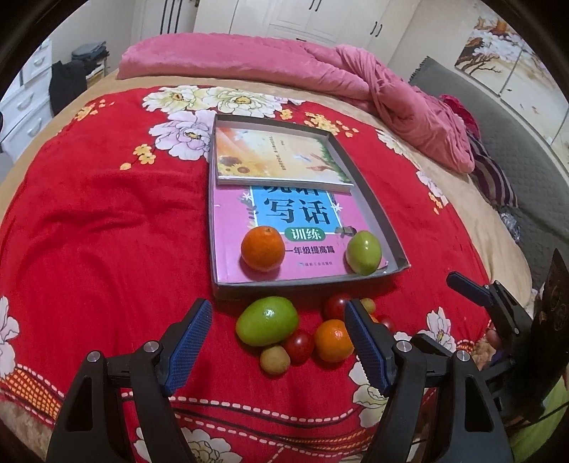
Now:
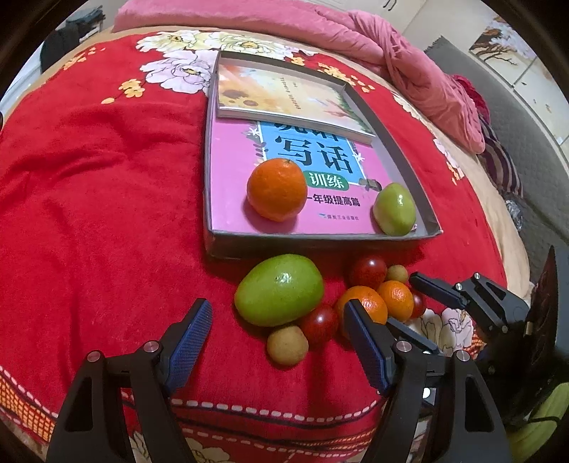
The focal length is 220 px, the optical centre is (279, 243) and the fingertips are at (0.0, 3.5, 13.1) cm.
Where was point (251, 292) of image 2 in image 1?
[247, 322]
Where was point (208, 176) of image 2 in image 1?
[213, 240]
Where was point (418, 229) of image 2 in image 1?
[389, 265]
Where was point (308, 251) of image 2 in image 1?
[288, 293]
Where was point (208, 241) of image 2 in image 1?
[214, 289]
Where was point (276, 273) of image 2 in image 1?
[263, 309]
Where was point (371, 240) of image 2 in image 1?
[341, 281]
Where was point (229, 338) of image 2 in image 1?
[231, 354]
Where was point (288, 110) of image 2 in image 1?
[274, 173]
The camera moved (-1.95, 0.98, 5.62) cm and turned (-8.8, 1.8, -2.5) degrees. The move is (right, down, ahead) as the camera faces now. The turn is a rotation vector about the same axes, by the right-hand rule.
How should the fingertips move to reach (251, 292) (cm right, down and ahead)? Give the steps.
Same point in image 1: (247, 322)
Lens distortion: too large to triangulate
Depth ~ 11.4 cm
Right of the camera = (x - centre x) * depth / focal length = (251 - 279) * 11.4 / 220 = -1.5 cm
Down from the camera = (y - centre y) * depth / focal length = (292 - 243) * 11.4 / 220 = 2.5 cm
From the fingertips = (right, down, depth) - fingertips = (-1.5, 2.5, 11.4) - (0.0, 3.5, 13.1) = (-1.5, -1.0, -1.7) cm
Between the fingers? maybe
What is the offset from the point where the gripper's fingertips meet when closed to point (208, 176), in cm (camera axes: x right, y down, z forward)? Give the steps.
Same point in image 1: (213, 240)
Lens distortion: too large to triangulate
Depth ~ 12.2 cm
Right of the camera ~ -4.2 cm
Down from the camera ~ -4.0 cm
From the fingertips = (right, down, depth) - fingertips = (-4.2, -4.0, 12.2) - (0.0, 3.5, 13.1) = (-4.2, -7.5, -0.9) cm
Between the fingers? no
